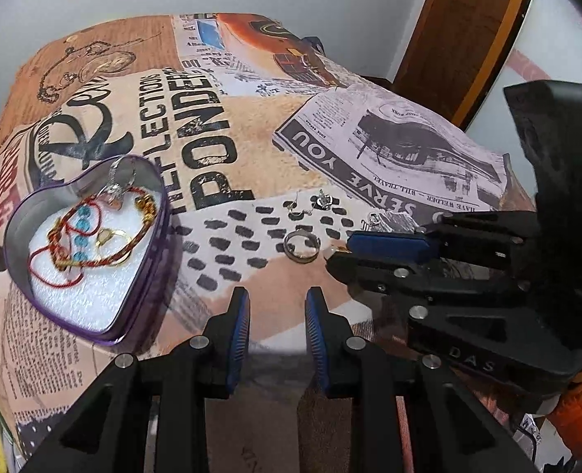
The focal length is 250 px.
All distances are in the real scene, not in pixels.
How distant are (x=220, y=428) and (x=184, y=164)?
16.3 cm

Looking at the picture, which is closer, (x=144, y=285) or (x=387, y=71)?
(x=144, y=285)

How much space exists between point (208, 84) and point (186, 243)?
16.9cm

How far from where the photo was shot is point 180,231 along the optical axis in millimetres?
139

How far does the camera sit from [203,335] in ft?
0.278

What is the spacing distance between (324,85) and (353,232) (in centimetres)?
31.4

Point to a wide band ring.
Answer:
[302, 247]

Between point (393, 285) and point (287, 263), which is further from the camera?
point (287, 263)

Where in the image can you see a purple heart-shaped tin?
(52,218)

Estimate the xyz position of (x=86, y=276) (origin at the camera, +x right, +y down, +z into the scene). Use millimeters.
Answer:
(-92, 19, 86)

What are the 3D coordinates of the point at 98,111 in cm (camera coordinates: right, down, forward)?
(-17.0, -11.1, 15.5)

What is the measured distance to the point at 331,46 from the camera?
4.534 feet

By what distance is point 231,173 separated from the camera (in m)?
0.169

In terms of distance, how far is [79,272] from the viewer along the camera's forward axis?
3.34 inches

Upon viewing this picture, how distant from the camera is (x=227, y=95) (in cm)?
20.0

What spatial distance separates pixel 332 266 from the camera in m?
0.146

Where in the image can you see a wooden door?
(463, 41)

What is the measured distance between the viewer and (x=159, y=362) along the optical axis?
0.068 meters

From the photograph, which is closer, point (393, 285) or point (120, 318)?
point (120, 318)

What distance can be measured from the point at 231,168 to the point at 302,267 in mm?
86
